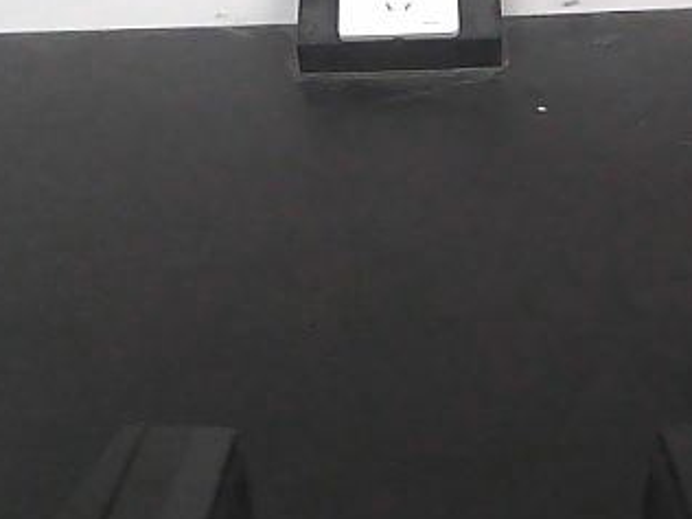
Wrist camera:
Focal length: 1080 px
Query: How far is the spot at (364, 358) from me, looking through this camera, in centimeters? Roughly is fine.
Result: 53 cm, roughly.
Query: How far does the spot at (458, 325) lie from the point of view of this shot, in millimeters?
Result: I'd say 538 mm.
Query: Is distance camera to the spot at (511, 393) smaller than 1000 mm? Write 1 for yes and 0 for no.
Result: 1
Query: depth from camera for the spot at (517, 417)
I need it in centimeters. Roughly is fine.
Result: About 48 cm.
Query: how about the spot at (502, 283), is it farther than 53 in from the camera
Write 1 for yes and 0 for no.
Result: 0
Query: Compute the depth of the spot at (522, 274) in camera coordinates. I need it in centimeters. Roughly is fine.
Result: Close to 57 cm.
